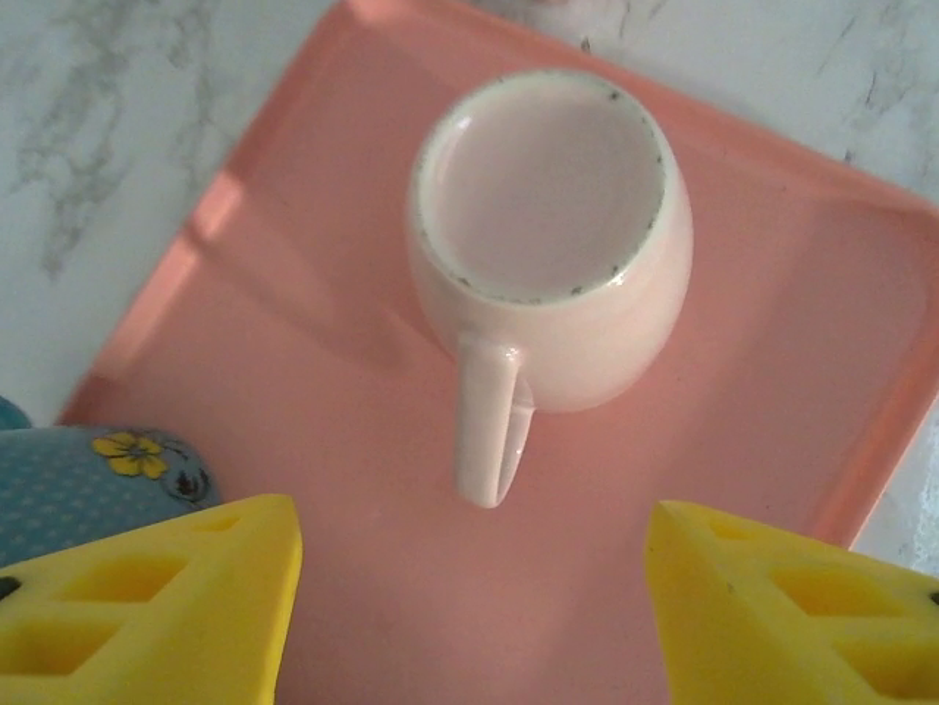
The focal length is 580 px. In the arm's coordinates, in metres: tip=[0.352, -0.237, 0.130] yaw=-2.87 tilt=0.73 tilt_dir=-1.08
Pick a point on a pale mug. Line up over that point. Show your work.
Pale mug: at (546, 237)
Where the gripper would land: (536, 492)
Offset right in the picture ~ 0.012 m
Offset up in the picture ~ 0.055 m
Picture right, in the arm's axes = (cos(yaw), sin(yaw)) = (cos(-2.87), sin(-2.87)) = (-0.963, -0.268)
Picture up, in the arm's axes = (-sin(yaw), cos(yaw)) = (0.268, -0.963)
Move = offset right * picture right + offset up * picture up = 0.012 * (-0.963, -0.268) + 0.055 * (0.268, -0.963) = (0.003, -0.056) m
New position = tip + move = (0.352, -0.237) + (0.003, -0.056) = (0.355, -0.293) m
Distance to move = sqrt(0.003**2 + (-0.056)**2) = 0.056 m
Lined up already (within 0.02 m)? 0.056 >= 0.02, so no
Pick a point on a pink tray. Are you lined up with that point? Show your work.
Pink tray: at (763, 354)
Where the gripper would land: (536, 492)
Offset right in the picture ~ 0.079 m
Offset up in the picture ~ 0.048 m
Picture right, in the arm's axes = (cos(yaw), sin(yaw)) = (cos(-2.87), sin(-2.87)) = (-0.963, -0.268)
Picture up, in the arm's axes = (-sin(yaw), cos(yaw)) = (0.268, -0.963)
Move = offset right * picture right + offset up * picture up = 0.079 * (-0.963, -0.268) + 0.048 * (0.268, -0.963) = (-0.063, -0.067) m
New position = tip + move = (0.352, -0.237) + (-0.063, -0.067) = (0.289, -0.304) m
Distance to move = sqrt((-0.063)**2 + (-0.067)**2) = 0.092 m
Lined up (within 0.02 m)? 0.092 >= 0.02, so no
